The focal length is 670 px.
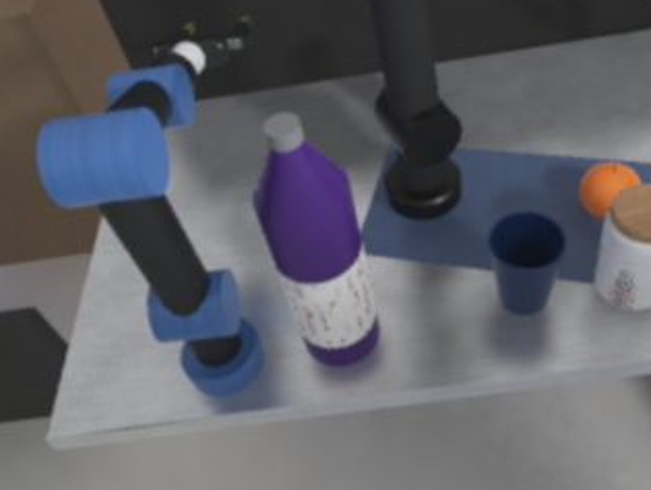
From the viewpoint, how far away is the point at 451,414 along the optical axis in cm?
165.1

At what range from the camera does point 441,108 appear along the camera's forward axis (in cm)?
74.4

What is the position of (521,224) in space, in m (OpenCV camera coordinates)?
(0.213, -0.022, 0.716)

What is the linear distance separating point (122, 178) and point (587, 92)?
72.5 centimetres

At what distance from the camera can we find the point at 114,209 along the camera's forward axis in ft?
1.74

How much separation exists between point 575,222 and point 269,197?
43.0 cm

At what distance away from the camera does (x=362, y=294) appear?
67.1 centimetres

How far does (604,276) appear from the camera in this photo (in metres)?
0.71

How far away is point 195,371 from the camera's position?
2.395ft

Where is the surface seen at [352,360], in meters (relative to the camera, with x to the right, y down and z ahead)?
(0.030, 0.126, 0.735)

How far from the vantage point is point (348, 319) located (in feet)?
2.22

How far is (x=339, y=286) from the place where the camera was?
63.4 cm

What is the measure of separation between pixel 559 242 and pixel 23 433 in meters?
1.63

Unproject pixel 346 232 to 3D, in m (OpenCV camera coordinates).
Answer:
(0.019, -0.011, 0.594)

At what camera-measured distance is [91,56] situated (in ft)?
6.18

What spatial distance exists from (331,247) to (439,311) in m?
0.23
